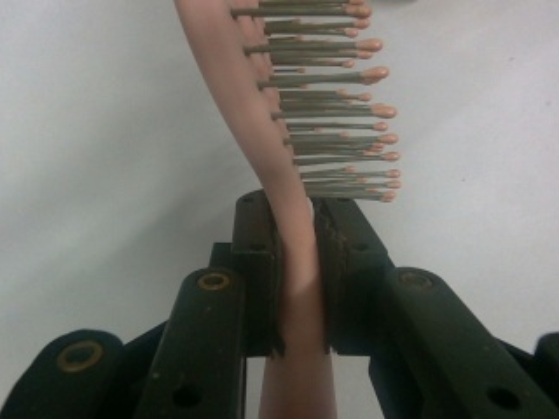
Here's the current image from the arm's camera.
How far from the camera would you say point (179, 119) is? Approx. 15.2 cm.
I want to know how far the pink hairbrush at (283, 175) is from the camera. Approx. 7.8 cm.
What's the range from the camera to point (517, 119)? Approx. 15.2 cm.
How far back from the lens is point (512, 236)? Approx. 14.6 cm.
Camera distance of point (91, 133)? Approx. 15.1 cm.
Distance of point (79, 248) from the lens? Approx. 14.4 cm.
At what distance from the camera does point (116, 124) appear? Approx. 15.1 cm.
